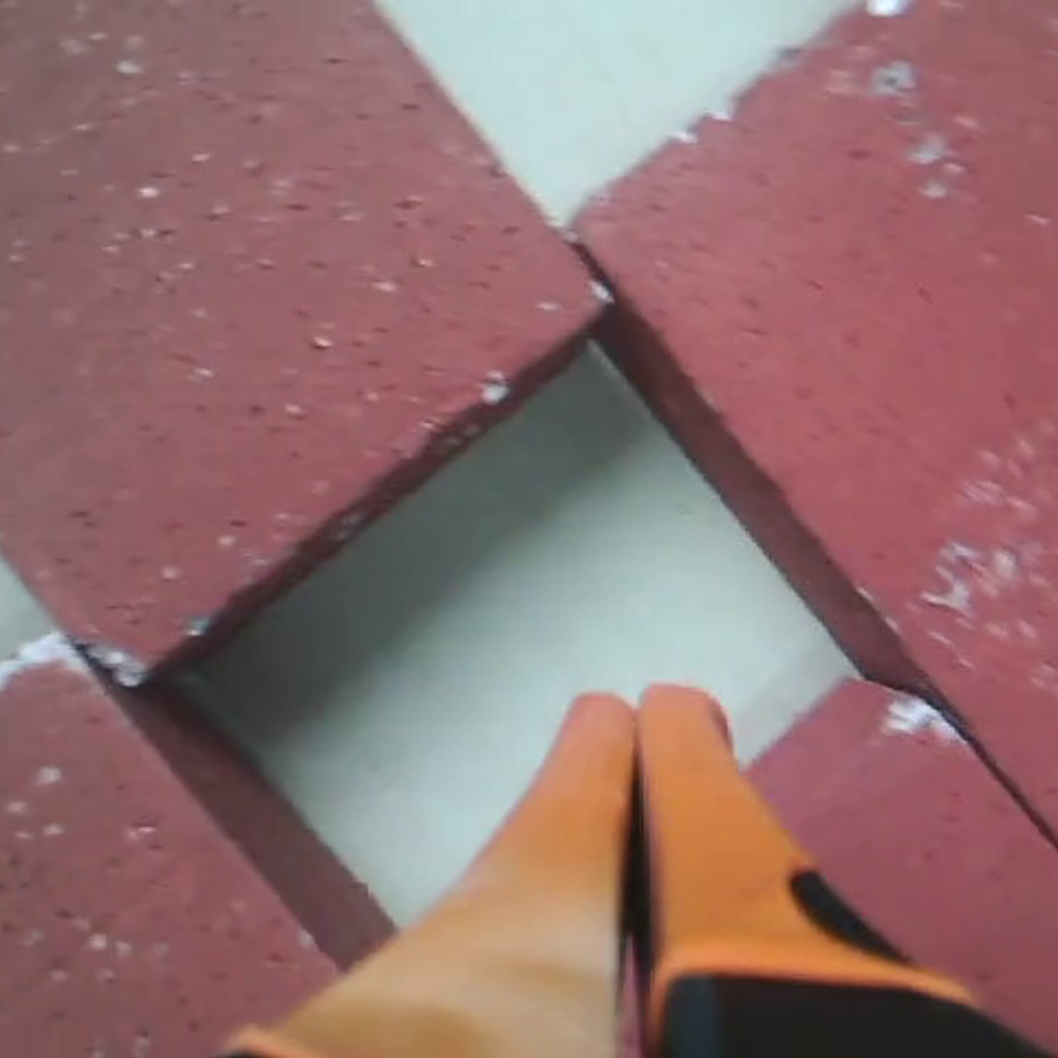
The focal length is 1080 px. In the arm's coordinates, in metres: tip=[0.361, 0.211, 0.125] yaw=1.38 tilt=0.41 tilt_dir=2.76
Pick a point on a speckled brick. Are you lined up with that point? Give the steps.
Speckled brick: at (256, 281)
Where the gripper would land: (583, 640)
Error right in the image ≈ -0.067 m
Error up in the image ≈ 0.074 m
Image right, in the arm's axes = (cos(yaw), sin(yaw)) = (cos(1.38), sin(1.38)) = (0.190, 0.982)
Image up, in the arm's axes = (-sin(yaw), cos(yaw)) = (-0.982, 0.190)
Move = error right × image right + error up × image up = -0.067 × (0.190, 0.982) + 0.074 × (-0.982, 0.190) = (-0.085, -0.052) m
New position = tip + move = (0.361, 0.211) + (-0.085, -0.052) = (0.276, 0.159) m
Length of the move = √((-0.085)² + (-0.052)²) = 0.100 m
Lined up (within 0.02 m)? 0.100 ≥ 0.02, so no
